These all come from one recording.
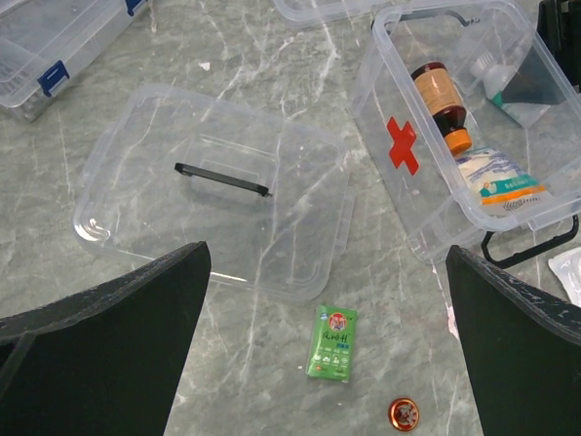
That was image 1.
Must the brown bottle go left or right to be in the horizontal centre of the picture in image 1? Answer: left
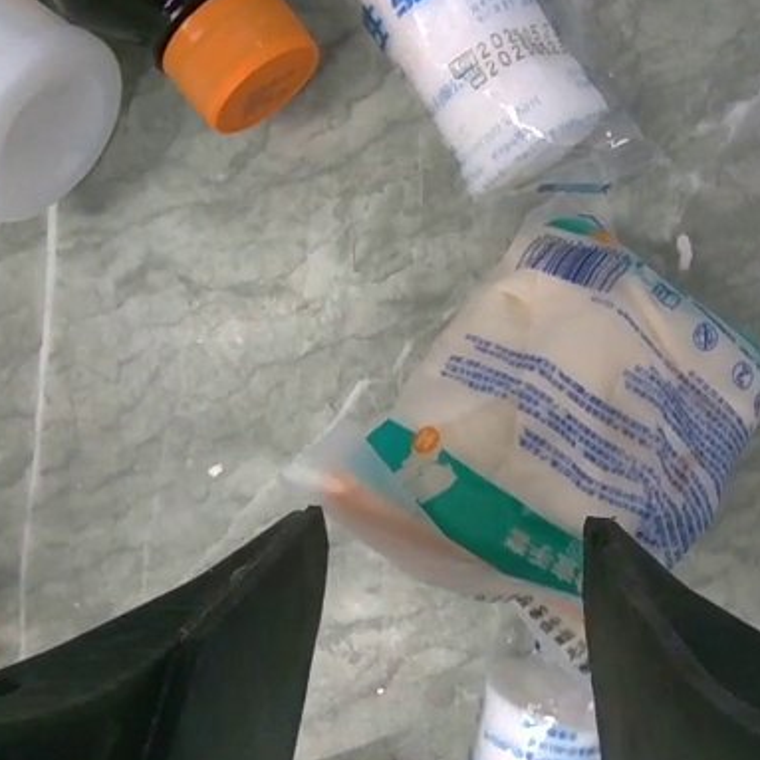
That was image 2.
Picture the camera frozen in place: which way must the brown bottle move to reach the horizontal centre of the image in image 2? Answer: right
